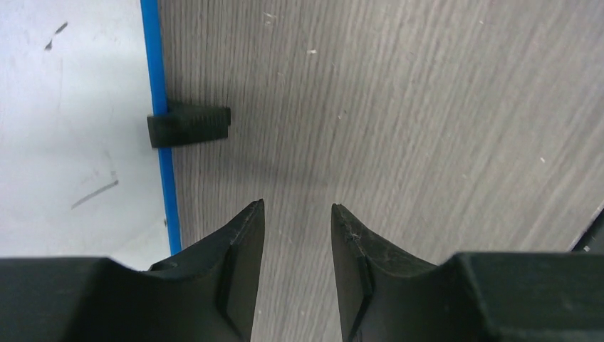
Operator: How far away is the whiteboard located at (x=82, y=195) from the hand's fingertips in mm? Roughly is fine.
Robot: 88 millimetres from the fingertips.
